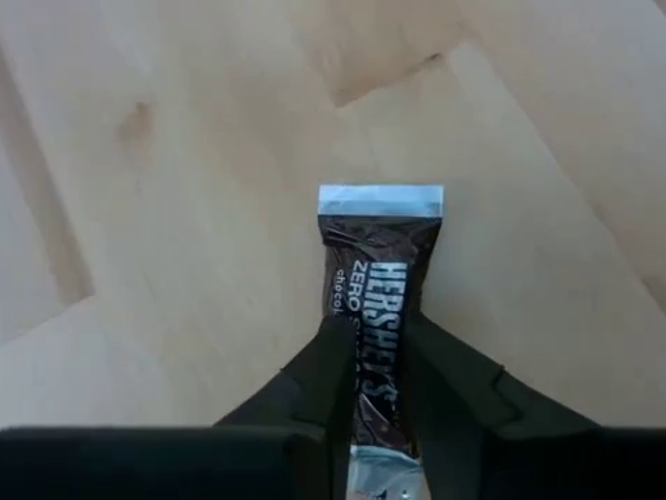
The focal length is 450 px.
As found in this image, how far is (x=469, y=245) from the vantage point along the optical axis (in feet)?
0.38

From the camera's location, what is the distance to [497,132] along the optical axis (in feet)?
0.40

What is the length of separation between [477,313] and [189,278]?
0.258 feet

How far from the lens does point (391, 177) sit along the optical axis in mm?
123

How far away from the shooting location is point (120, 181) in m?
0.14

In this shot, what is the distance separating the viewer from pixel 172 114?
0.450ft

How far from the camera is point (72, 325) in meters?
0.13

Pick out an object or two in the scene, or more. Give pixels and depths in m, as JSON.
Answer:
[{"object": "dark brown-and-silver bar", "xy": [379, 299], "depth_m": 0.105}]

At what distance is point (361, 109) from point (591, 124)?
0.06m

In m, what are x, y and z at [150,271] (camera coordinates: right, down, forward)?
(-0.052, 0.006, 0.129)

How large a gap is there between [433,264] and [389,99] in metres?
0.05

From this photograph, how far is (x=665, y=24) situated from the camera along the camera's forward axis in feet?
0.39

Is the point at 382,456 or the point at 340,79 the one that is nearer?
the point at 382,456

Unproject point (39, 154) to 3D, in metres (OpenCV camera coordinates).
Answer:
(-0.093, -0.030, 0.142)

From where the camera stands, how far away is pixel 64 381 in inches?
5.00

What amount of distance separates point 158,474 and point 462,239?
0.10m

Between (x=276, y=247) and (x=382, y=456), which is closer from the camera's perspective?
(x=382, y=456)
